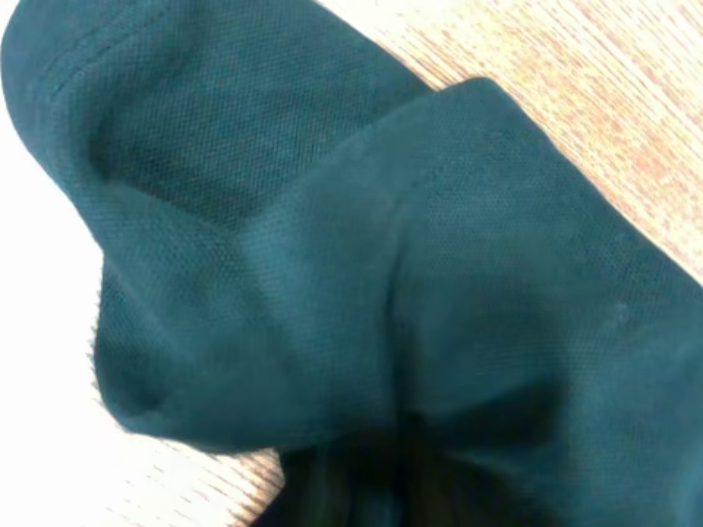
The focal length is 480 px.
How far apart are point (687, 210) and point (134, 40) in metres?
0.165

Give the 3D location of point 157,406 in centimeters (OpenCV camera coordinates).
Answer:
(-4.1, 3.0, 10.3)

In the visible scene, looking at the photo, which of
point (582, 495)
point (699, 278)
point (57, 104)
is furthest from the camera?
point (699, 278)

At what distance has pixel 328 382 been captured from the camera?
0.106 meters

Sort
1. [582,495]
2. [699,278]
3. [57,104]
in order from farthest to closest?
[699,278], [582,495], [57,104]

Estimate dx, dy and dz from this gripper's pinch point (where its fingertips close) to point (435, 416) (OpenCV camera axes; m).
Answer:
(0.015, 0.003, 0.020)

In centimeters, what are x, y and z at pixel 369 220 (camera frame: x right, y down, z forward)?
(0.5, -1.0, 11.6)

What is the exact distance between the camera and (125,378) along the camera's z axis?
103mm

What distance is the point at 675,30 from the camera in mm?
150

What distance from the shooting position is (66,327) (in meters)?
0.105

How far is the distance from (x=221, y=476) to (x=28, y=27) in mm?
104

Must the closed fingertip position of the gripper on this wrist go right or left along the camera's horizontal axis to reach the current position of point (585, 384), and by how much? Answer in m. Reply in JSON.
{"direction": "right", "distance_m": 0.056}

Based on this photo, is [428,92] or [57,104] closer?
[57,104]

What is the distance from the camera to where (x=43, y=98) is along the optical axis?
0.096 m

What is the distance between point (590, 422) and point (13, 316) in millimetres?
137

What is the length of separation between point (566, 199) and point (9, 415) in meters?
0.141

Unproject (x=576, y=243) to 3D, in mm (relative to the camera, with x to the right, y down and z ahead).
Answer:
(62, -5, 126)

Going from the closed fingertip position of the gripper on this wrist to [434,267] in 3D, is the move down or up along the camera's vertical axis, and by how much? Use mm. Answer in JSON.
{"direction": "up", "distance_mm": 33}

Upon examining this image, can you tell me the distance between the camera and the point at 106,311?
10.4cm

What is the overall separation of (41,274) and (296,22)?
0.080 m

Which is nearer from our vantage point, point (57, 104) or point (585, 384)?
point (57, 104)

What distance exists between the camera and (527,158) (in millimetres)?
125

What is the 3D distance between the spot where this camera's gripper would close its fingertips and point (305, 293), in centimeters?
3.4

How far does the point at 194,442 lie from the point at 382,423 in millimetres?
41

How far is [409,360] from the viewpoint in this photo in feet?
0.374

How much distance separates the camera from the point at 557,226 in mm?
126
